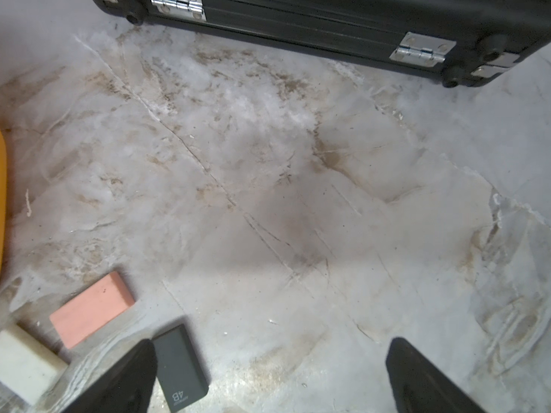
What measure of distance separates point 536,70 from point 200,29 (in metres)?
0.27

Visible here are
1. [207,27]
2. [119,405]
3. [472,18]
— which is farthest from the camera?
[207,27]

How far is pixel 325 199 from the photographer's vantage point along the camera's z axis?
188 mm

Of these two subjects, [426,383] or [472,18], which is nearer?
[426,383]

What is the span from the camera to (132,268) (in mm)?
175

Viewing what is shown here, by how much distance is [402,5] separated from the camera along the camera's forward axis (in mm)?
144

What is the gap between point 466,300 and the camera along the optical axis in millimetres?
188

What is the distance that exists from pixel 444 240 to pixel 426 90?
110mm

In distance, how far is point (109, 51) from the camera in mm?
187

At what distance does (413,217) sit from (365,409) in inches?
5.19

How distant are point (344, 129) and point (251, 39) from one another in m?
0.09

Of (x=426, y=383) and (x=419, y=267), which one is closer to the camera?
(x=426, y=383)

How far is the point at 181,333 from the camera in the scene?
0.541 feet

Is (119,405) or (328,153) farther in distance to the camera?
(328,153)

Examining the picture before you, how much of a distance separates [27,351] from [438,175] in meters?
0.30

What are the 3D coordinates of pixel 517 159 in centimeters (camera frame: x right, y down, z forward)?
(19.0, -3.4, 20.0)

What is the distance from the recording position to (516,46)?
0.511 ft

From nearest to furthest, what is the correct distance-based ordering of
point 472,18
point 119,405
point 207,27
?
point 119,405 → point 472,18 → point 207,27

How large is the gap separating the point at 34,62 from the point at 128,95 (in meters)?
0.07

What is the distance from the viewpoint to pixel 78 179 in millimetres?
177

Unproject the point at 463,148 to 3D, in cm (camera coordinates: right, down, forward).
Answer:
(14.6, -4.2, 19.8)

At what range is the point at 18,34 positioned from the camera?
0.601 feet

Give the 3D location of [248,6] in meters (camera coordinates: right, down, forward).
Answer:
(-0.017, -0.115, 0.156)
